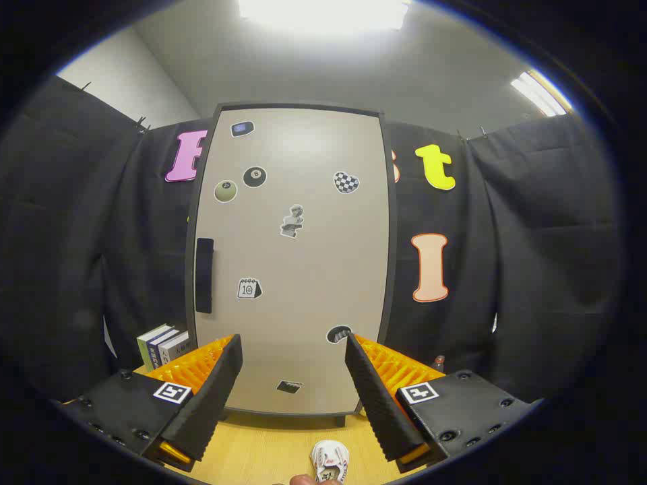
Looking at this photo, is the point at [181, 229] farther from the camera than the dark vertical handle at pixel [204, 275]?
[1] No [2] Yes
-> 2
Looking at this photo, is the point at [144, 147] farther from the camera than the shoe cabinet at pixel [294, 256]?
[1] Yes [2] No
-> 1
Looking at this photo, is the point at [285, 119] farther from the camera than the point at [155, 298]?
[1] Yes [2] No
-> 2
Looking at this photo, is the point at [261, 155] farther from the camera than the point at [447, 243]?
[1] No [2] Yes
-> 1
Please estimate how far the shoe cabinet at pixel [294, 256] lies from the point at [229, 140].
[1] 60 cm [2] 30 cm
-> 2
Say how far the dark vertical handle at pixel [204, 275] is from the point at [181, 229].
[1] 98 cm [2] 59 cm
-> 2
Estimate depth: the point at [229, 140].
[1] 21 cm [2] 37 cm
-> 2
